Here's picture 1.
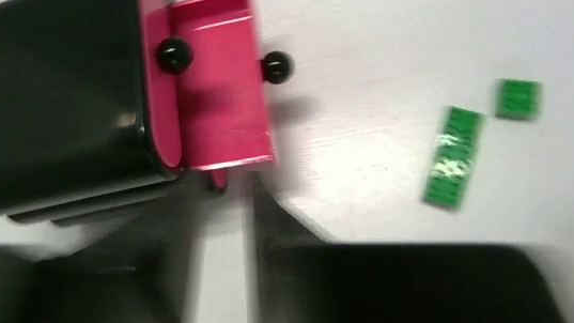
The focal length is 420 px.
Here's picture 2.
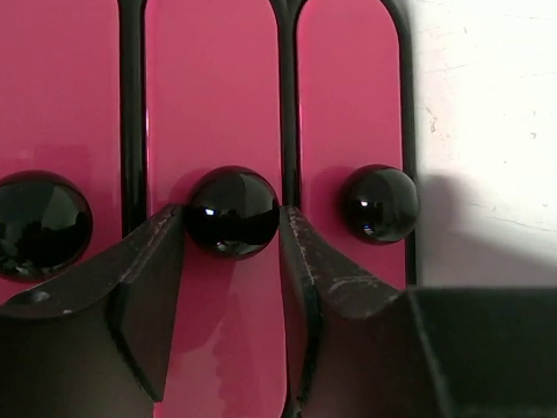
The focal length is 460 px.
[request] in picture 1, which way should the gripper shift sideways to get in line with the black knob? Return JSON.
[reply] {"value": "left"}
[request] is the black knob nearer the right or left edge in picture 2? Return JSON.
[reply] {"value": "left"}
